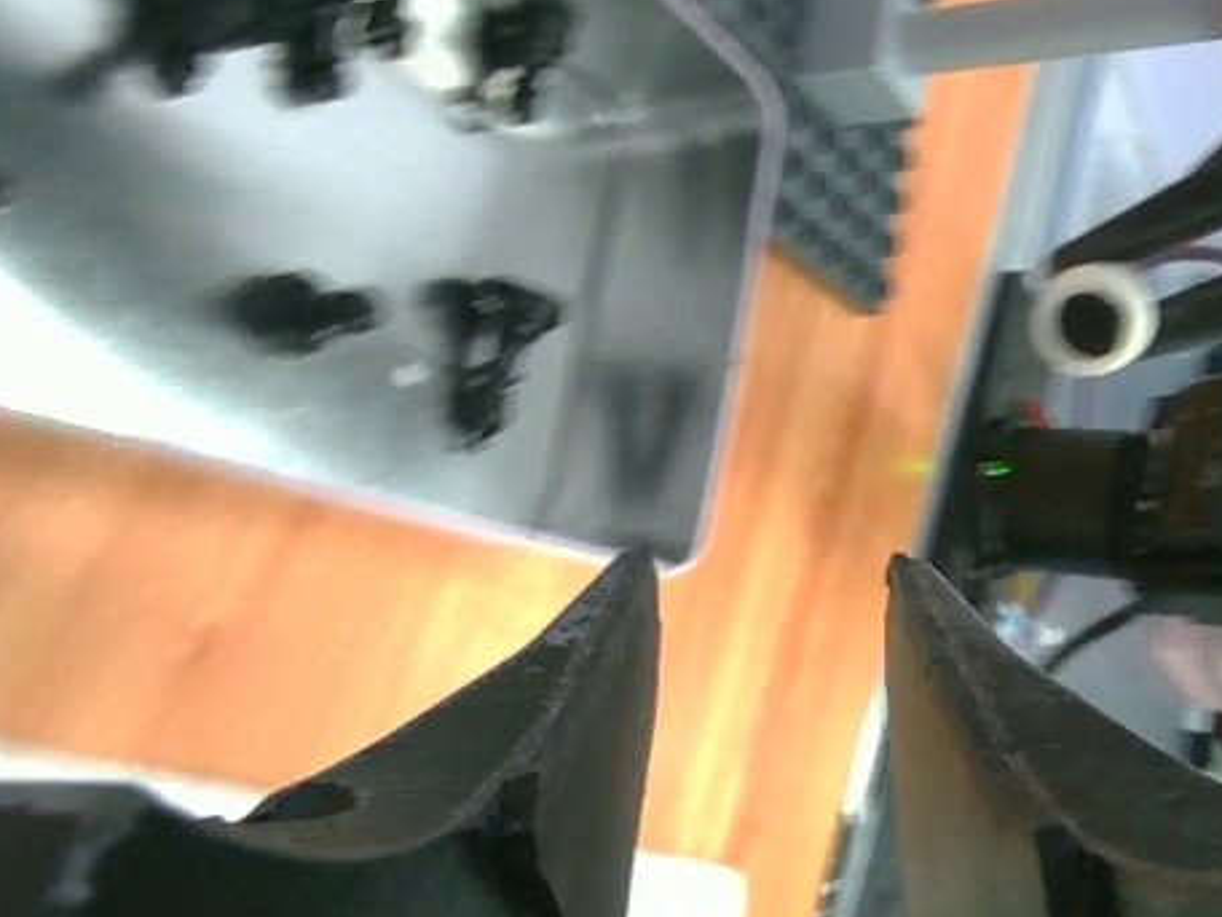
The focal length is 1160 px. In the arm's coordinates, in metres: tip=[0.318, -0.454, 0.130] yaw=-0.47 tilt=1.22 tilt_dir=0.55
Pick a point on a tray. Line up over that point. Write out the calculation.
Tray: at (644, 433)
Going straight down, the gripper lands at: (262, 540)
Error right in the picture ≈ 0.077 m
Error up in the picture ≈ 0.022 m
Picture right, in the arm's axes = (cos(yaw), sin(yaw)) = (cos(-0.47), sin(-0.47)) = (0.892, -0.453)
Picture up, in the arm's axes = (-sin(yaw), cos(yaw)) = (0.453, 0.892)
Move = error right * picture right + error up * picture up = 0.077 * (0.892, -0.453) + 0.022 * (0.453, 0.892) = (0.079, -0.015) m
New position = tip + move = (0.318, -0.454) + (0.079, -0.015) = (0.397, -0.469) m
Distance to move = sqrt(0.079^2 + (-0.015)^2) = 0.080 m
Lined up before moving (within 0.02 m)? 0.080 >= 0.02, so no
